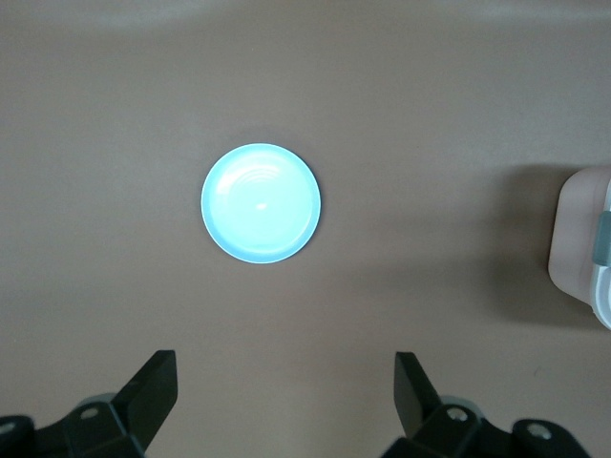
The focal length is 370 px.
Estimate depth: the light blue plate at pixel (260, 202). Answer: 58.4 centimetres.
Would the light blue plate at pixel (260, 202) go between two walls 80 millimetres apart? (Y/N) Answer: N.
